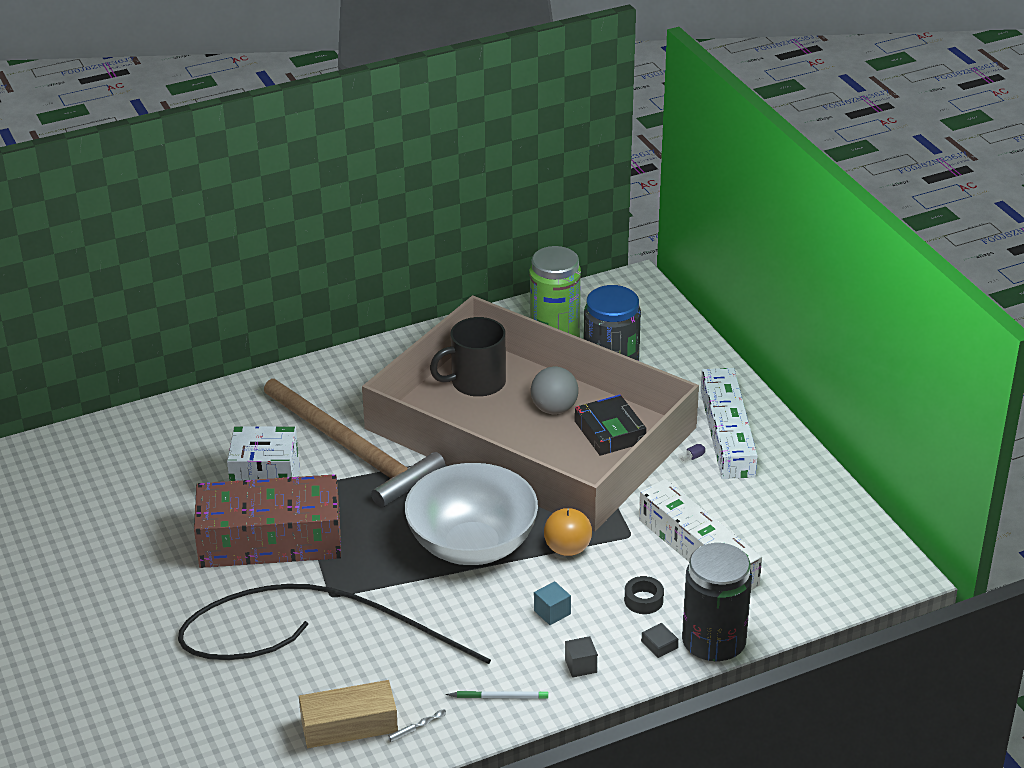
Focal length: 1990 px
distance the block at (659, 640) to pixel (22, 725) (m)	0.8
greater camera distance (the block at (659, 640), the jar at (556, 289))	jar
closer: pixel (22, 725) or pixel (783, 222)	pixel (22, 725)
